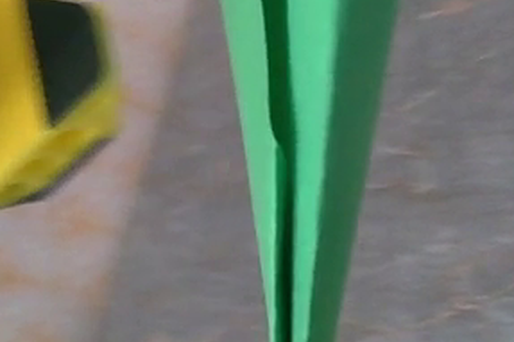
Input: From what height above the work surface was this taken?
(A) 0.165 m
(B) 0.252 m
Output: (B) 0.252 m
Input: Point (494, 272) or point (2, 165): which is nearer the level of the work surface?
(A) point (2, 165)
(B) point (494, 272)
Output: (B) point (494, 272)
